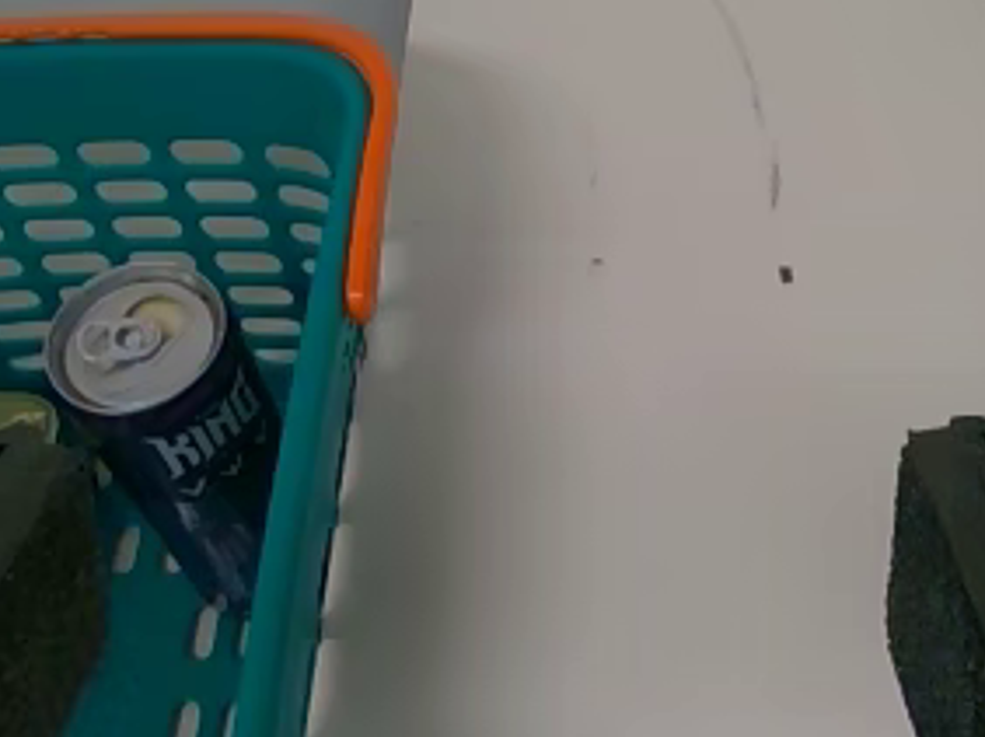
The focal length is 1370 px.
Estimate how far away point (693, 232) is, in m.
0.429
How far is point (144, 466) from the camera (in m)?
0.410
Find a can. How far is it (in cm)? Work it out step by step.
Pixel: (148, 361)
Opposite edges: (120, 477), (260, 373)
Span in pixels = sqrt((260 - 120)^2 + (477 - 373)^2) = 174 px
Actual span ≈ 5.2 cm
Depth = focal length * actual span / span in pixels = 1370 * 5.2 / 174 = 40.9 cm
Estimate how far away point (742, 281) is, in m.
0.418
